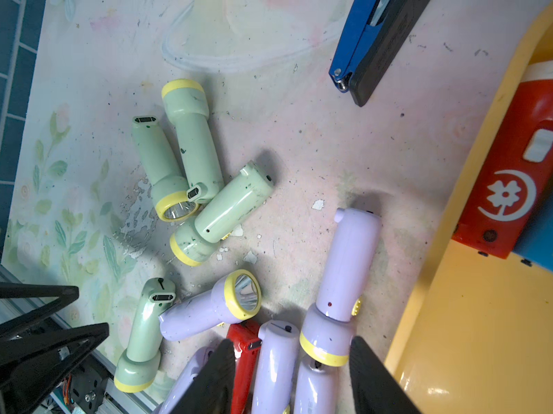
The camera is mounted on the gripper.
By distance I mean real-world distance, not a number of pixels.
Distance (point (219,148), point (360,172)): 166 millimetres.
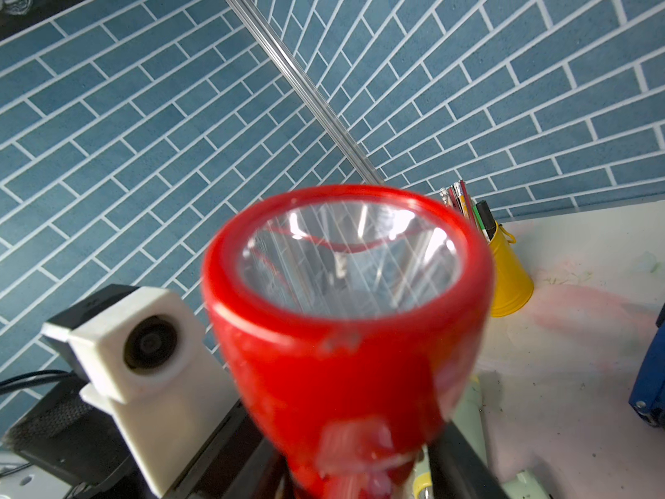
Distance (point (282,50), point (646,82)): 695 millimetres.
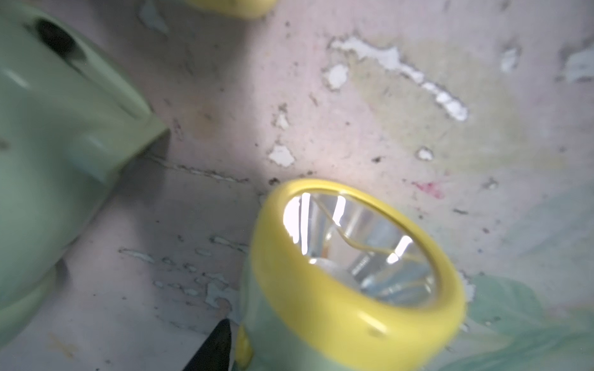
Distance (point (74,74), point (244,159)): 55 millimetres.
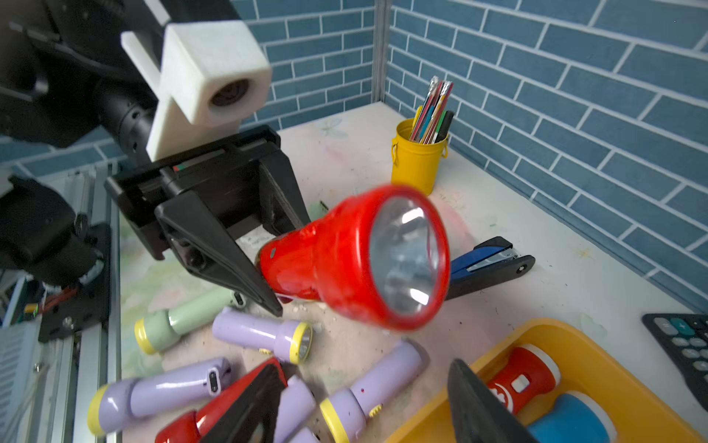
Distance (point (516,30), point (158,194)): 595 millimetres.
